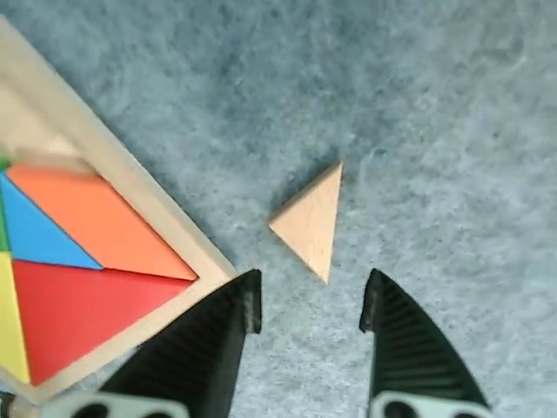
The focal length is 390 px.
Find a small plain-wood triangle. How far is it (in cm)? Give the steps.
Pixel: (312, 219)
Edge pixels: (273, 214), (335, 222)
Span in the image = √((335 - 273)² + (222 - 214)²) = 63 px
Actual span ≈ 2.3 cm
Distance from the camera = focal length · actual span / span in the image = 390 · 2.3 / 63 = 14.2 cm
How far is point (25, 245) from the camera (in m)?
0.146
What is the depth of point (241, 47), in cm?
12.7
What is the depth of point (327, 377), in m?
0.184
